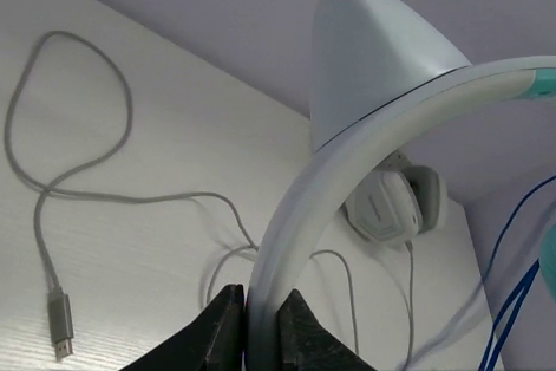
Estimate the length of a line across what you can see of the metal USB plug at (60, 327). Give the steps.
Actual span: about 5.3 cm
Opposite edges: (56, 290), (64, 357)
Span in pixels = sqrt((64 - 56)^2 + (357 - 290)^2) = 67 px
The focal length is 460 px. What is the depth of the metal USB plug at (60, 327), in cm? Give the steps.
Distance from the camera = focal length * actual span / span in pixels = 460 * 5.3 / 67 = 36.4 cm
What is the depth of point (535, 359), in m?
0.763
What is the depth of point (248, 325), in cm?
12.6
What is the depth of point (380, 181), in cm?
60.6
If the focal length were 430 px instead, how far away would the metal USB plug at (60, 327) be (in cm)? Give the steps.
Distance from the camera = focal length * actual span / span in pixels = 430 * 5.3 / 67 = 34.0 cm
